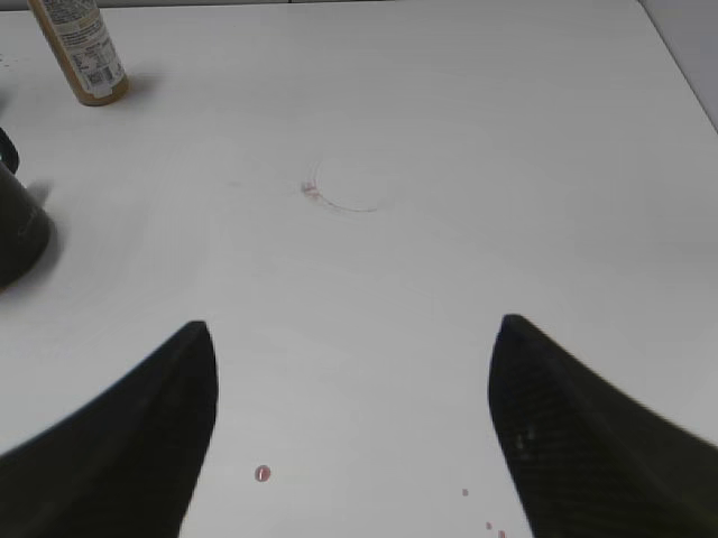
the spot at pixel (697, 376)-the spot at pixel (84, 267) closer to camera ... the spot at pixel (697, 376)
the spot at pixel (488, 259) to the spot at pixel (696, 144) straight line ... 22 cm
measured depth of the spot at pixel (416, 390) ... 34 cm
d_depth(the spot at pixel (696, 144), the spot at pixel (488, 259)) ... 7 cm
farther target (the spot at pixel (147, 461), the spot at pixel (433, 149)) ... the spot at pixel (433, 149)
